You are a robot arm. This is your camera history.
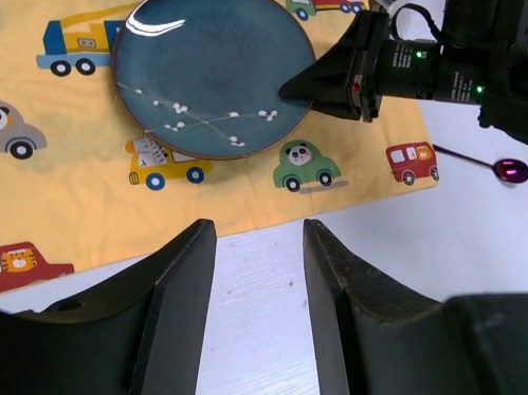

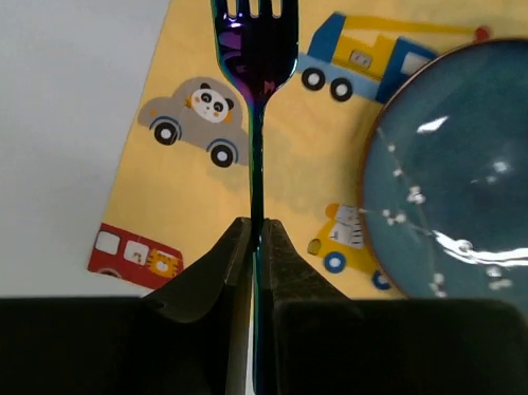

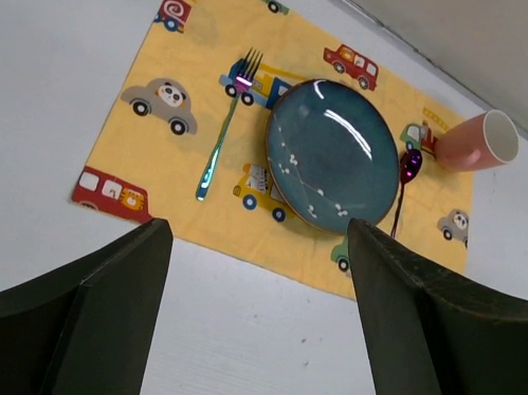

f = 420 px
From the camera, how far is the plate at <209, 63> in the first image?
45.8 centimeters
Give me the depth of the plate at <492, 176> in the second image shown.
31.0 centimeters
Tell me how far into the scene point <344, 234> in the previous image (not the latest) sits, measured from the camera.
32.8 centimeters
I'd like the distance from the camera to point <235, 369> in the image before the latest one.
8.9 centimeters
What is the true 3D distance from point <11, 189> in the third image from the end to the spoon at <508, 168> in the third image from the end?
63.6 centimeters
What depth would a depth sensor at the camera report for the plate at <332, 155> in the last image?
56.5 centimeters
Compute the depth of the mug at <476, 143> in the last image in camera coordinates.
58.2 centimeters
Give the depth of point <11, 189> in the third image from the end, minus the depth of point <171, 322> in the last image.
-7.0 centimeters
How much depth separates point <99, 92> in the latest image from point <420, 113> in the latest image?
22.1 centimeters
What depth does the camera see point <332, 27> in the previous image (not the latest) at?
30.1 centimeters
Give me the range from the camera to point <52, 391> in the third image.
7.3 centimeters
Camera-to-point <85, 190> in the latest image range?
42.5 centimeters
